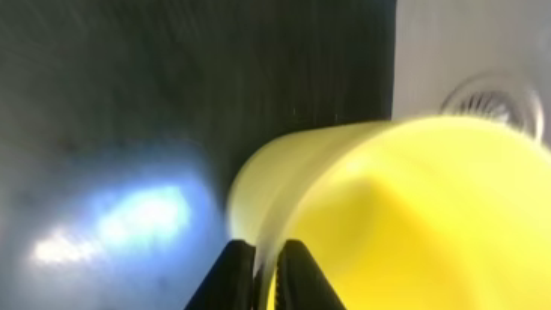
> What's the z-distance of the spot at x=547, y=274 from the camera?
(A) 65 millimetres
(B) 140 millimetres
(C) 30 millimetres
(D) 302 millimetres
(B) 140 millimetres
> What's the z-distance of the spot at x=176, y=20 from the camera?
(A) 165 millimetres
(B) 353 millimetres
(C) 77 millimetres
(A) 165 millimetres
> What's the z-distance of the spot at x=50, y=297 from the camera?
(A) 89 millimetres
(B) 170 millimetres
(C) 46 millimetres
(B) 170 millimetres
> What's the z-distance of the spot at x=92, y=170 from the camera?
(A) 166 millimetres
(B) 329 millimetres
(A) 166 millimetres
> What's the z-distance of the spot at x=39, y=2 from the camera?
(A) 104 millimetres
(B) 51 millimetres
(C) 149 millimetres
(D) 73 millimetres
(C) 149 millimetres
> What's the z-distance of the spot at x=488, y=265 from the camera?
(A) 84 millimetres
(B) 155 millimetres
(B) 155 millimetres
